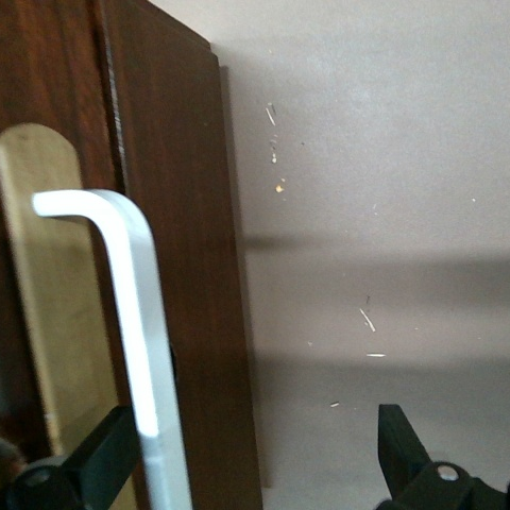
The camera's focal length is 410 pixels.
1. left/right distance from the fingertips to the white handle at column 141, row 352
3.3 cm left
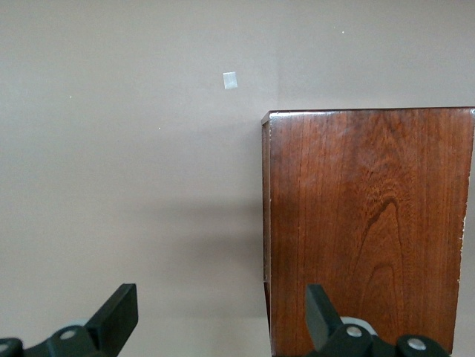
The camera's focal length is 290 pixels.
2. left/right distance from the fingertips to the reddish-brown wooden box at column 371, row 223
18.2 cm right
